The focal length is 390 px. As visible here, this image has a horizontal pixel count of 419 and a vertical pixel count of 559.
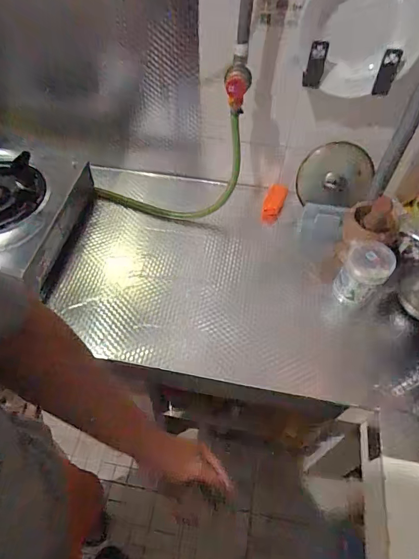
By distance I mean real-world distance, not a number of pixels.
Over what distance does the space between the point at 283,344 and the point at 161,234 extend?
370 millimetres

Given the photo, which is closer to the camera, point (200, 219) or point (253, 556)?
point (200, 219)

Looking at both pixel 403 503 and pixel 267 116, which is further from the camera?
pixel 267 116

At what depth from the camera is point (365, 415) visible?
2.262 ft

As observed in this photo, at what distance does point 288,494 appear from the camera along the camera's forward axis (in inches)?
45.27

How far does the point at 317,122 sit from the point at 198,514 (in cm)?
115.1

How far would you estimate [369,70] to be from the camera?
2.325ft

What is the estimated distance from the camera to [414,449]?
30.05 inches

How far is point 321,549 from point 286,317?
0.69m

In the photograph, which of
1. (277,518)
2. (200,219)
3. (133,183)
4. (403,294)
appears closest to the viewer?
(403,294)

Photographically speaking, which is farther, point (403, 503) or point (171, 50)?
point (171, 50)

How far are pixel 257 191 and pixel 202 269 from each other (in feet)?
0.78

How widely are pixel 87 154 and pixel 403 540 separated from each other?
1.05 meters

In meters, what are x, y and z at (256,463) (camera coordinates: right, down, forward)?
(0.147, 0.577, 1.216)

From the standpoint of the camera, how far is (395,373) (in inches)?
30.25

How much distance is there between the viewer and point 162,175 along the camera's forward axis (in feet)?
3.32

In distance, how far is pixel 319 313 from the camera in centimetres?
85.6

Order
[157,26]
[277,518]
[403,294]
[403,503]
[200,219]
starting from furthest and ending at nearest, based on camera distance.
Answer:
[277,518]
[200,219]
[403,294]
[157,26]
[403,503]

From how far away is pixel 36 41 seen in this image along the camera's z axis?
2.826 feet

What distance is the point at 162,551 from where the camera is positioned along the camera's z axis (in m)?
1.17

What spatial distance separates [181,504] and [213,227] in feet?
2.92

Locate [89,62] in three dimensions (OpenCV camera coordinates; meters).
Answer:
(-0.257, -0.464, 0.859)

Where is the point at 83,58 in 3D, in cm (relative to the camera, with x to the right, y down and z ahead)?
(-27.0, -47.2, 85.8)
